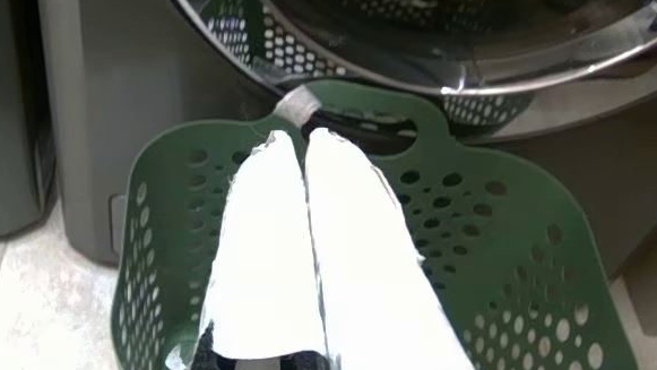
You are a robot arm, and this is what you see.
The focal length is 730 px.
1. How far does the camera sit from pixel (68, 183)?
About 29.6 in
2. How far does the camera sit from pixel (335, 72)?
About 23.5 in
3. How far does the camera sit from pixel (459, 94)?
About 23.8 in
4. How far does the camera sit from pixel (629, 82)?
About 24.7 in
5. How far does the camera sit from pixel (634, 287)?
About 37.7 in
6. How far does the camera sit from pixel (37, 80)?
About 28.5 in
7. What is the depth value of pixel (576, 247)?
About 24.9 in
